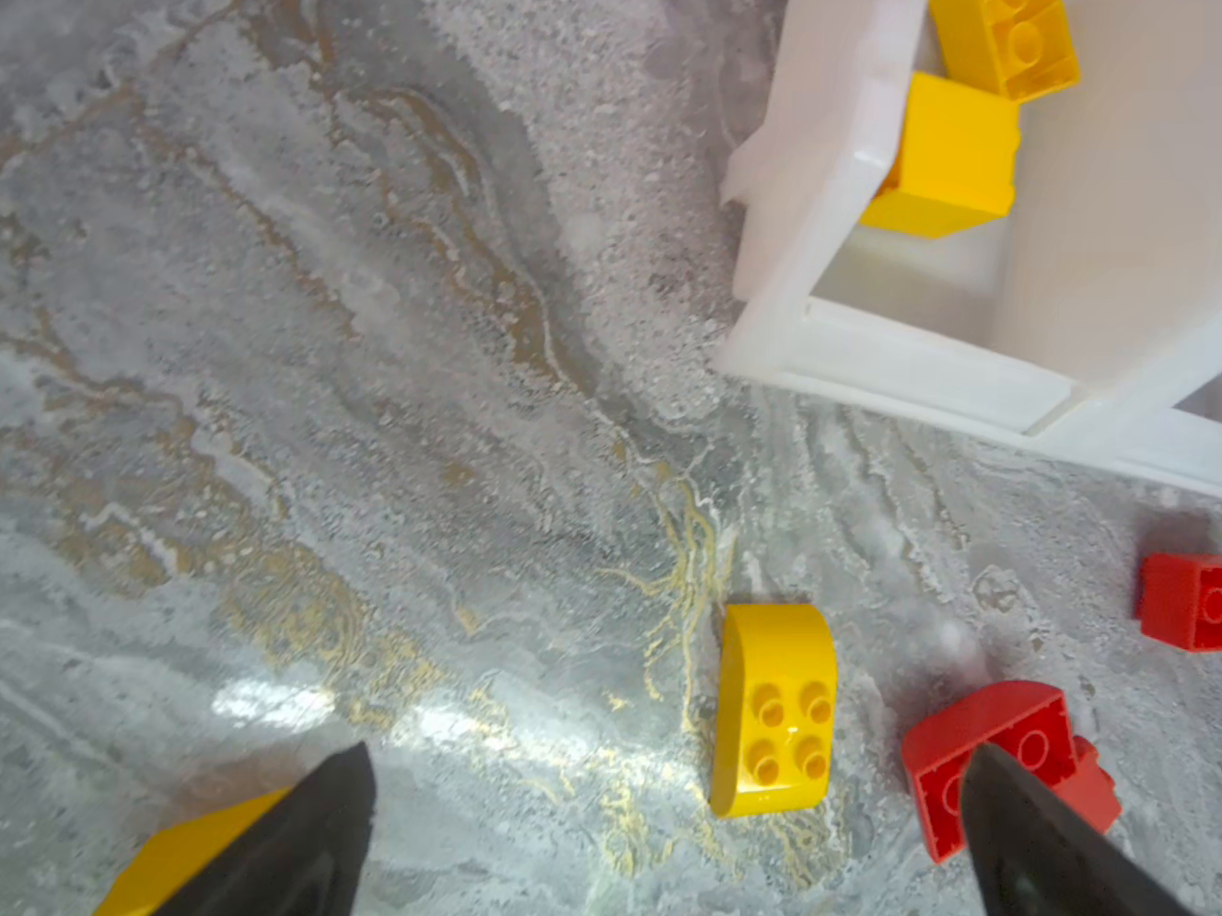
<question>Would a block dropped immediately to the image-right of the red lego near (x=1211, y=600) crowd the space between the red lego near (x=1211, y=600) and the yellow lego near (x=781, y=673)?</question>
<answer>no</answer>
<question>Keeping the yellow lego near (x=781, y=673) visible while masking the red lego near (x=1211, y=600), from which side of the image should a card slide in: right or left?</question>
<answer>right</answer>
